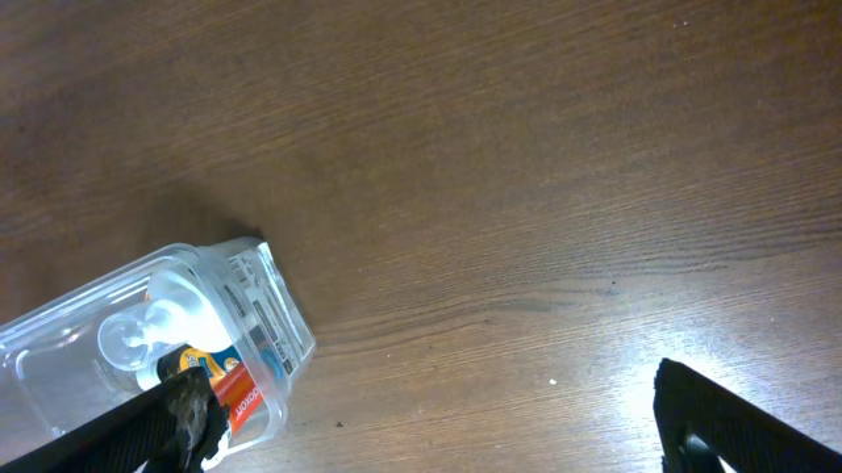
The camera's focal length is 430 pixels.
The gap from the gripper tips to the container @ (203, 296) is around 195 mm.
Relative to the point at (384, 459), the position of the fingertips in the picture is higher.
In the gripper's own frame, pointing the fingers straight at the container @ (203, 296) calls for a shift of 124 mm to the left and 63 mm down.
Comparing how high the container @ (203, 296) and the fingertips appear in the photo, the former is higher.
